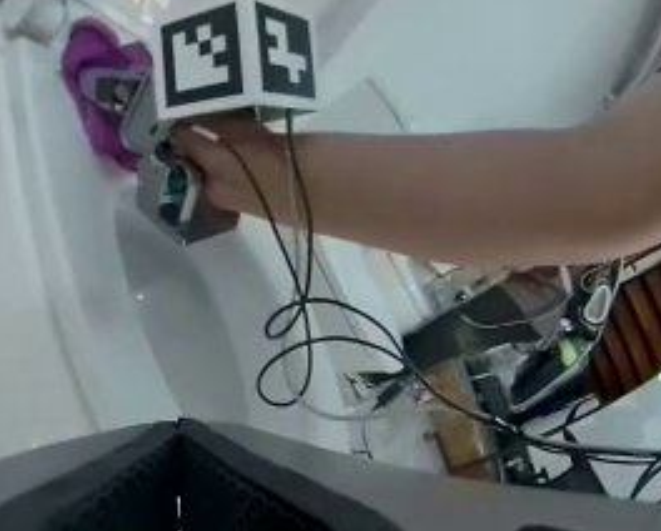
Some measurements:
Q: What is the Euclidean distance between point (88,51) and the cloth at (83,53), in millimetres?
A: 5 millimetres
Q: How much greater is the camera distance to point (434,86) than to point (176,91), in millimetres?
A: 1363 millimetres
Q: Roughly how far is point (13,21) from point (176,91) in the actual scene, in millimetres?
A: 220 millimetres
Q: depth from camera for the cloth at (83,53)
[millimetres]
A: 233 millimetres
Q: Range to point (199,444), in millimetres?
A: 96 millimetres
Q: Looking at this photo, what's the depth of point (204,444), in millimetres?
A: 96 millimetres
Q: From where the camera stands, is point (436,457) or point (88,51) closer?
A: Point (88,51)
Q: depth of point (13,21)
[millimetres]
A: 216 millimetres
